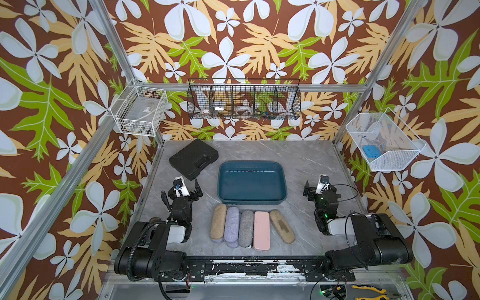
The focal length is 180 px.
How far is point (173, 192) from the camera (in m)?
0.799
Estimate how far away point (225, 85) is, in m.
0.930
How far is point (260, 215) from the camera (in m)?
0.844
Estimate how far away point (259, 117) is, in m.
0.958
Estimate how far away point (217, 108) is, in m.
0.996
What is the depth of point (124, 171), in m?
0.875
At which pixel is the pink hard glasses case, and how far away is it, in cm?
(262, 218), 83.5 cm
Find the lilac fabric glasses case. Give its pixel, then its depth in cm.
(231, 230), 79.8 cm
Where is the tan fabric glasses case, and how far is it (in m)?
(219, 216), 0.838 m
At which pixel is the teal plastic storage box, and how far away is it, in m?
(265, 184), 1.023 m
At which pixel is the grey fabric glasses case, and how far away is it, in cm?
(246, 228), 80.6 cm
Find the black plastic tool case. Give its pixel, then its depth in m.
(189, 161), 1.058 m
